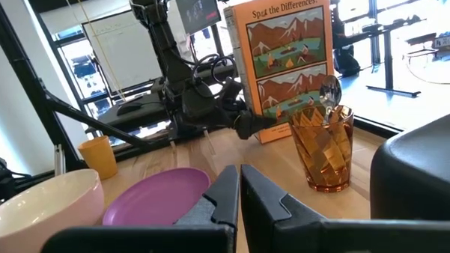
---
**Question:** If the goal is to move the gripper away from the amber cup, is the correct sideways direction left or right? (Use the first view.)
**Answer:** Left.

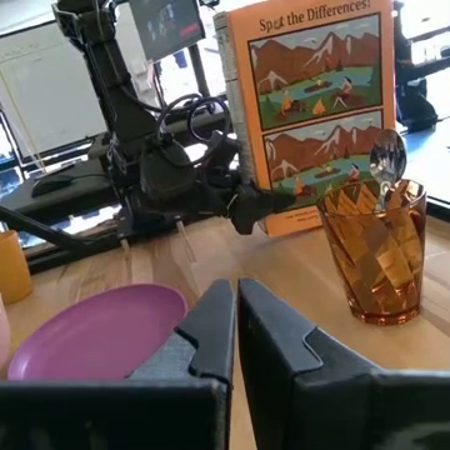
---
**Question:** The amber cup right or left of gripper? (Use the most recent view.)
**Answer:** Right.

